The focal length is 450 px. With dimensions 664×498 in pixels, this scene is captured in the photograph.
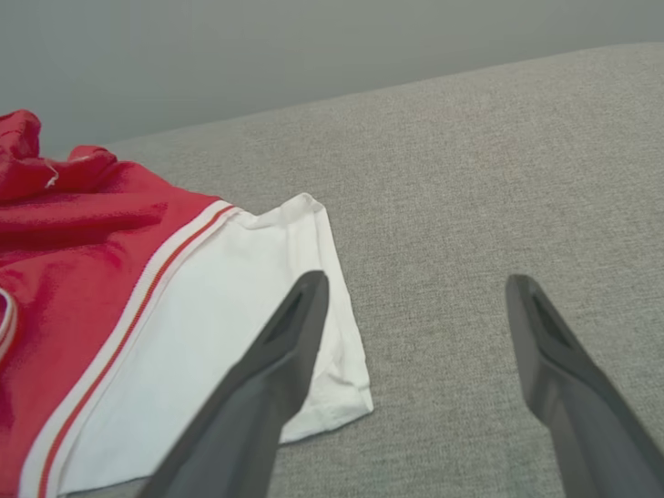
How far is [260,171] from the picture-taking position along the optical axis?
0.31 m

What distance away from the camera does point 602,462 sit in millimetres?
62

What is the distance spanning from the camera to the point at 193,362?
0.20 meters

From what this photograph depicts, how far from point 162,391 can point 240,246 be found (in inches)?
3.21

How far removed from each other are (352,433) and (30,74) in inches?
27.33

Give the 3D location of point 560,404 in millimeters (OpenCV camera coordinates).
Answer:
(40, 28, 73)

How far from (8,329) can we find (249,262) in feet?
0.36

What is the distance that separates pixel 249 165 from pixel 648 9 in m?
0.50

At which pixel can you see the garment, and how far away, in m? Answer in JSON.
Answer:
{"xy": [29, 228], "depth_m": 0.278}

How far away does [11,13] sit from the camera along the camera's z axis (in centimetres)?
58.3

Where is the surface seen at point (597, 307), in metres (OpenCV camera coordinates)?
(0.111, 0.025, 0.171)

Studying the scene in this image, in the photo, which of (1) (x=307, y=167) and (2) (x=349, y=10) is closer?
(1) (x=307, y=167)

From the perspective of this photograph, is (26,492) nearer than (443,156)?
Yes

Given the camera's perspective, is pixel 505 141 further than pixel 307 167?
No

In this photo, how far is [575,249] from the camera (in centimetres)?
19.5

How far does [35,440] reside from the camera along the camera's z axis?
0.19 m

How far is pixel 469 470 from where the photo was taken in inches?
5.75

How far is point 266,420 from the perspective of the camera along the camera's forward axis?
0.07m
